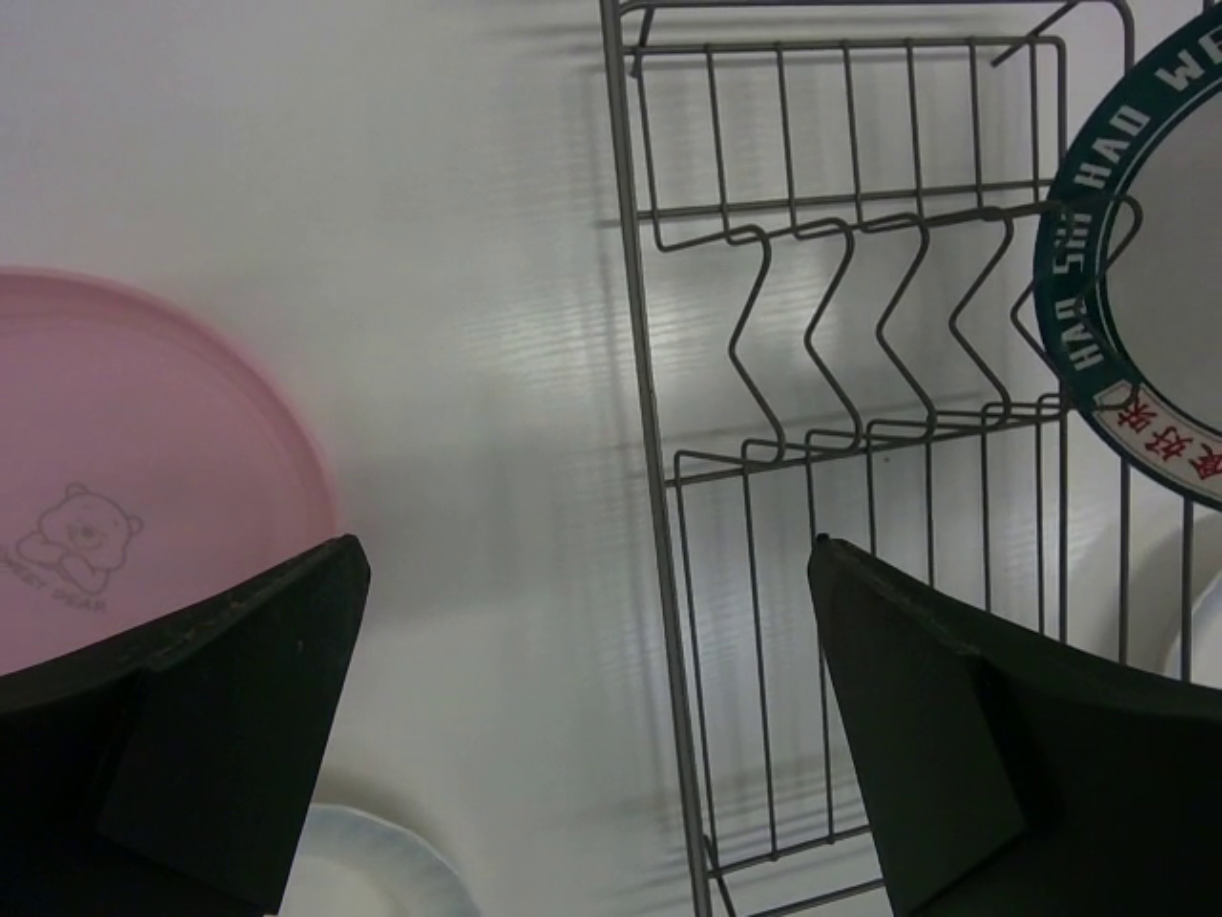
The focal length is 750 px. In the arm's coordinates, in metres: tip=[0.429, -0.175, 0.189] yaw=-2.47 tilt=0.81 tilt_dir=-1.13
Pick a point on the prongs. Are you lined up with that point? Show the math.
Prongs: pixel (810, 335)
Where the gripper would land if lowered straight down: (504, 467)
Gap right in the image ~ 0.137 m
Gap up in the image ~ 0.056 m
Image right, in the arm's axes = (cos(yaw), sin(yaw)) = (cos(-2.47), sin(-2.47)) = (-0.783, -0.622)
Image up, in the arm's axes = (-sin(yaw), cos(yaw)) = (0.622, -0.783)
Move = gap right * image right + gap up * image up = 0.137 * (-0.783, -0.622) + 0.056 * (0.622, -0.783) = (-0.072, -0.129) m
Goal = tip + move = (0.429, -0.175) + (-0.072, -0.129) = (0.357, -0.304) m
Length of the move = sqrt((-0.072)**2 + (-0.129)**2) = 0.148 m
Lined up (within 0.02 m)? 0.148 >= 0.02, so no
